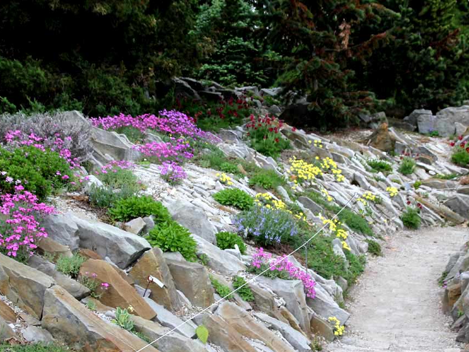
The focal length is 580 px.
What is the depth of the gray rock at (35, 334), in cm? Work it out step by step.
Opposite edges: (20, 332), (52, 336)
Physical span ≈ 27.6 cm
Span in pixels = √((52 - 20)² + (336 - 332)²) = 32 px
Distance = focal length × physical span / span in pixels = 580 × 27.6 / 32 = 500.2 cm
